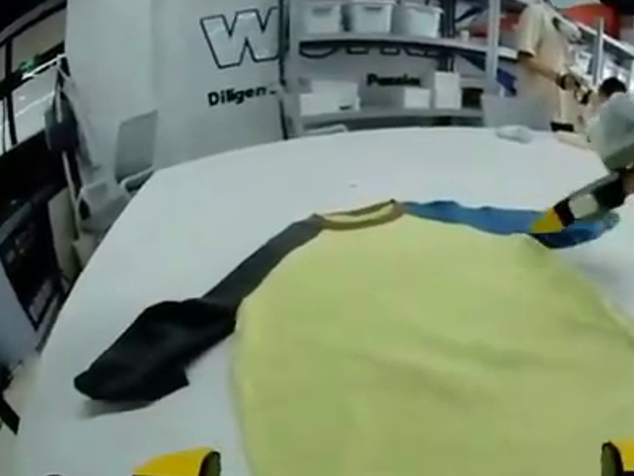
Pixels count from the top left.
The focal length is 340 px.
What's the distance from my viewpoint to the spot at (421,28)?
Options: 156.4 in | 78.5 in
78.5 in
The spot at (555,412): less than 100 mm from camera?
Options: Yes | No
No
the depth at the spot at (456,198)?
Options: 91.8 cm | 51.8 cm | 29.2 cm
51.8 cm
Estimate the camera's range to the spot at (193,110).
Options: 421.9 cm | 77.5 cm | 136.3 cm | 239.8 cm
239.8 cm
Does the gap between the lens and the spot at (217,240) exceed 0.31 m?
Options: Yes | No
Yes
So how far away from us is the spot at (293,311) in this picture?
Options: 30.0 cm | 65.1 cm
30.0 cm
